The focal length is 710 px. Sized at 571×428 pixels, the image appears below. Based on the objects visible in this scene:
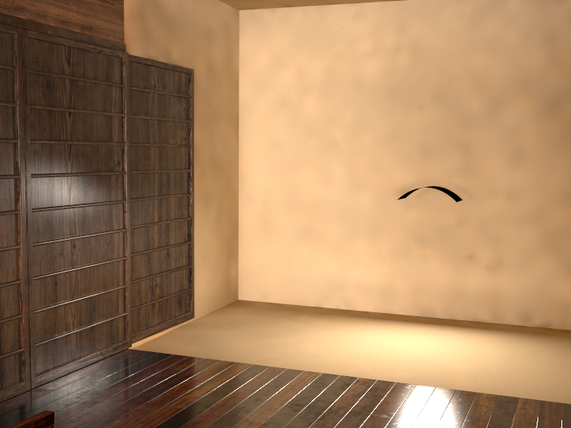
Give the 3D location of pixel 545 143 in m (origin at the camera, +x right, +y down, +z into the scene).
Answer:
(2.04, -0.56, 5.47)

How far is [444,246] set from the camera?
584 cm

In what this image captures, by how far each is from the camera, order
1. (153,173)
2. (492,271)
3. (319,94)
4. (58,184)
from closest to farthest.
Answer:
(58,184)
(153,173)
(492,271)
(319,94)

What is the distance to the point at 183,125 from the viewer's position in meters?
5.57

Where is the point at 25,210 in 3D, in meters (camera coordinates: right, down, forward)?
(-1.42, -0.02, 3.98)

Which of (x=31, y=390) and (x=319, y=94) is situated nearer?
(x=31, y=390)

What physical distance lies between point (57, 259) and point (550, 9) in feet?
13.2

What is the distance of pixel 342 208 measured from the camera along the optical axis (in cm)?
616

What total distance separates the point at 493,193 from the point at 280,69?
2.15m

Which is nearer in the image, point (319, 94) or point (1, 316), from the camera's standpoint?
point (1, 316)

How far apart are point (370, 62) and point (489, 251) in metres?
1.87

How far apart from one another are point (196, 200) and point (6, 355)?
227 cm

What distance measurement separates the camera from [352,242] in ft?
20.2

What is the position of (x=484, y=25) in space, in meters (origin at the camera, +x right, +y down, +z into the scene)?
(1.59, -1.50, 5.58)

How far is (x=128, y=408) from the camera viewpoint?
12.4 feet

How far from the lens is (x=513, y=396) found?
407cm

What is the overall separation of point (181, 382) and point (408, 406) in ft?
4.40

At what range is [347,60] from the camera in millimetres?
6046

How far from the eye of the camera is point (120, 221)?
481 centimetres

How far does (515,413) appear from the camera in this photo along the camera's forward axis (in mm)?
3672

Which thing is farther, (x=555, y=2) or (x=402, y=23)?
(x=402, y=23)

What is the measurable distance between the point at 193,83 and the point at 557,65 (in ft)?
9.34

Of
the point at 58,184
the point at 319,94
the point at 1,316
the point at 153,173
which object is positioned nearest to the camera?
the point at 1,316
